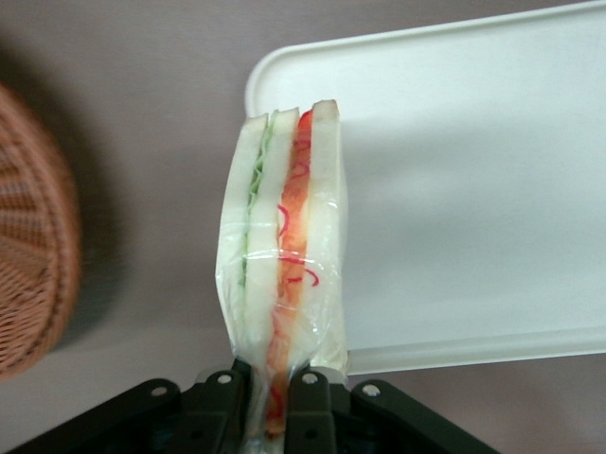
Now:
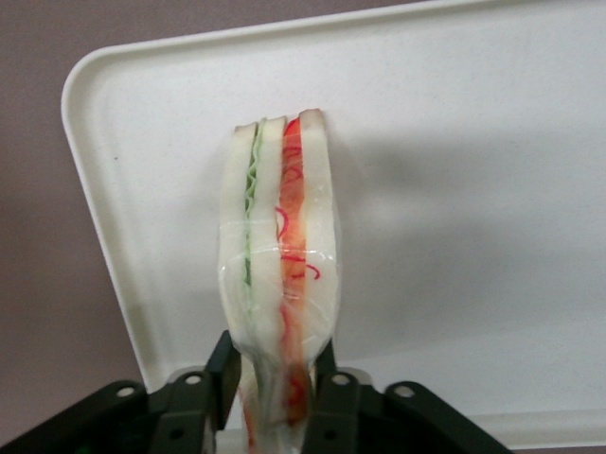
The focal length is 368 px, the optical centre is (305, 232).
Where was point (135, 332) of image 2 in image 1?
hidden
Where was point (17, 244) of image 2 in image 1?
[188, 201]
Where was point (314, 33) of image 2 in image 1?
[440, 35]
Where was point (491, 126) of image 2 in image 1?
[565, 103]
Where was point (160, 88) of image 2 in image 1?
[319, 77]
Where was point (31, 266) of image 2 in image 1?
[197, 218]
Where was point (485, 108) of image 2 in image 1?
[561, 90]
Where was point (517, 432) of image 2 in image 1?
[567, 343]
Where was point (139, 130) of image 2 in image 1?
hidden
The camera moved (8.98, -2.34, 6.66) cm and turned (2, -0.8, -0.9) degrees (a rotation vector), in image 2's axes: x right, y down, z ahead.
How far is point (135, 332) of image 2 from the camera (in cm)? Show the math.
In image 1: hidden, so can't triangulate
Depth by eye ~ 23.0 cm
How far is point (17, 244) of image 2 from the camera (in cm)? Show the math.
In image 1: (188, 201)
Lens distortion: small
Without the rotation = (188, 201) rotated by (-2, 0.8, 0.9) degrees = (194, 212)
Parallax in x = 194 - 17 = 177 px
Pixels from centre = 194 - 305 = -111 px
Depth = (focal length * move right - pixels from centre * move ahead) / parallax = (368 * 8.98 - (-111) * 6.66) / 177 = (3304.64 - (-739.26)) / 177 = 4043.9 / 177 = 22.8 cm
